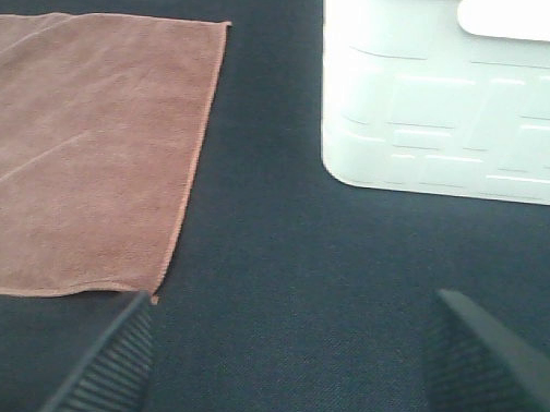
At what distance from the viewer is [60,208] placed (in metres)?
0.43

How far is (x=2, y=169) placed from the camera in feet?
1.47

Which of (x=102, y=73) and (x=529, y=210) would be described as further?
(x=102, y=73)

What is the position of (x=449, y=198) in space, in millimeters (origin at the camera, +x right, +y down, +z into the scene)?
(142, -6, 442)

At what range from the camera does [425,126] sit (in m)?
0.38

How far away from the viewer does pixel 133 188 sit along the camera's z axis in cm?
44.0

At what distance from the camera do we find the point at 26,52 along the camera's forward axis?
1.749ft

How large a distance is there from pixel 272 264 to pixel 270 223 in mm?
36

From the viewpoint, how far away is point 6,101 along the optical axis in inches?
19.42

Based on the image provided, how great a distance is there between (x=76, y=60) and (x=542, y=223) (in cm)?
44.2

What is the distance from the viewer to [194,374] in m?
0.35

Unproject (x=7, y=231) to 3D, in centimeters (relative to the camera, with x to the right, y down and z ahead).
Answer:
(-19.8, 1.9, 41.3)

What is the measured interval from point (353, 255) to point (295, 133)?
0.13 m

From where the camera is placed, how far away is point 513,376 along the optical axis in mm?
87

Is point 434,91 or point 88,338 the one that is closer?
point 88,338

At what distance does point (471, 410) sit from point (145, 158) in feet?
1.29

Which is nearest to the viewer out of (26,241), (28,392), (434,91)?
(28,392)

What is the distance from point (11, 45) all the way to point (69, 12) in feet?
0.23

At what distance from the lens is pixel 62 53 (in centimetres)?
53.5

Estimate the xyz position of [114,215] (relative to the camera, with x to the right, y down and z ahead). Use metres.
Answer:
(-0.123, 0.007, 0.424)

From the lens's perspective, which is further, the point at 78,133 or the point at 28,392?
the point at 78,133

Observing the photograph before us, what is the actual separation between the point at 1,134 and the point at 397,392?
1.236ft

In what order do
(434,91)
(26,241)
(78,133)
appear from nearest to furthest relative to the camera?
(434,91), (26,241), (78,133)
